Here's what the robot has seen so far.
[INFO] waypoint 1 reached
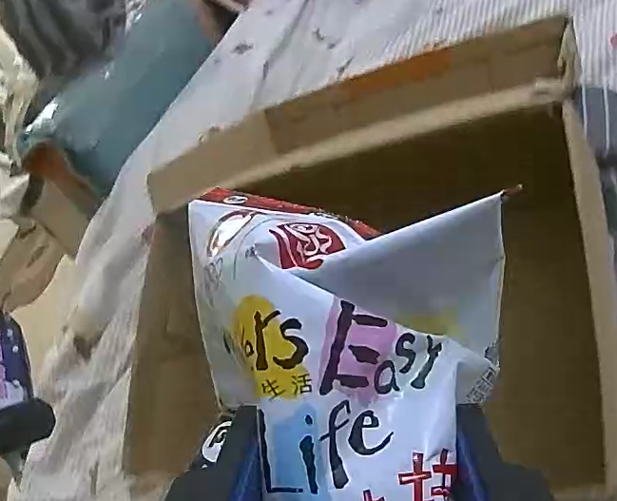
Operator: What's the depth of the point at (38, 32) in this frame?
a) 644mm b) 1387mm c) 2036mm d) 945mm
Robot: a) 644mm
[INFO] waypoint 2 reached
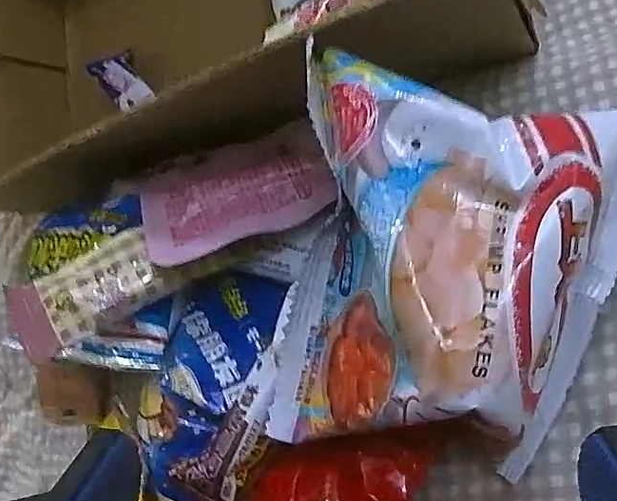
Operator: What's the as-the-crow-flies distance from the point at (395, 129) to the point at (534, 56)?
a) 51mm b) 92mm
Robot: b) 92mm
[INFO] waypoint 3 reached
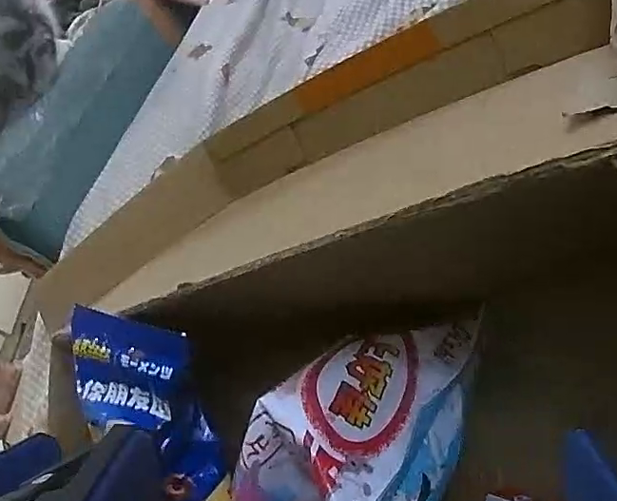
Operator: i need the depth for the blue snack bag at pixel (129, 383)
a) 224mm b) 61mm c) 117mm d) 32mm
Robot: a) 224mm
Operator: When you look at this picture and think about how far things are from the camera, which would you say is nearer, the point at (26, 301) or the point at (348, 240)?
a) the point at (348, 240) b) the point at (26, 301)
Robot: a) the point at (348, 240)
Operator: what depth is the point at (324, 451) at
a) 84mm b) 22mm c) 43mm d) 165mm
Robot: d) 165mm
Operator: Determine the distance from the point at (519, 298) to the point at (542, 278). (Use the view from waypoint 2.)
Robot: 9mm
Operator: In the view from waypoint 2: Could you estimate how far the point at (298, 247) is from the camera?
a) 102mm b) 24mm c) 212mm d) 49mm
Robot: c) 212mm
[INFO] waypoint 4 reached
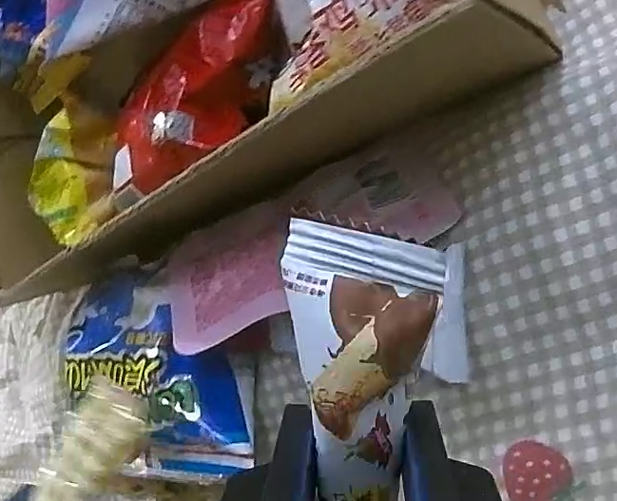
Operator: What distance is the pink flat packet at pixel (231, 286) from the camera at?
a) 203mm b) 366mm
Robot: a) 203mm
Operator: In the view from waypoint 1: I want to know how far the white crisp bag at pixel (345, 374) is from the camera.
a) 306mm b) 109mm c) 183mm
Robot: b) 109mm
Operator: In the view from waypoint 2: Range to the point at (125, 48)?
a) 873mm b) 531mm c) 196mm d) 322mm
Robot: d) 322mm
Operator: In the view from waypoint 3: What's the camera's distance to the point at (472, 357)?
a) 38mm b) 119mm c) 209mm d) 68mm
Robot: c) 209mm
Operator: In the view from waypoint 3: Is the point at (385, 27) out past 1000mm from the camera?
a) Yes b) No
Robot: b) No
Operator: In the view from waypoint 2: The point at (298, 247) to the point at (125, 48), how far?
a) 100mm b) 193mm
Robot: b) 193mm
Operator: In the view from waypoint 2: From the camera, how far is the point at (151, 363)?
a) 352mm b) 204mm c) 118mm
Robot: b) 204mm
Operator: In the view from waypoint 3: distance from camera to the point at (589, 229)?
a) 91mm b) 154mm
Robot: b) 154mm
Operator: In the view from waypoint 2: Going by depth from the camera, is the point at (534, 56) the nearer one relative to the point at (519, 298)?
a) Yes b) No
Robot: b) No
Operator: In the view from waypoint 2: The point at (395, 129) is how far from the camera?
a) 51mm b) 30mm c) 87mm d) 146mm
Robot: d) 146mm
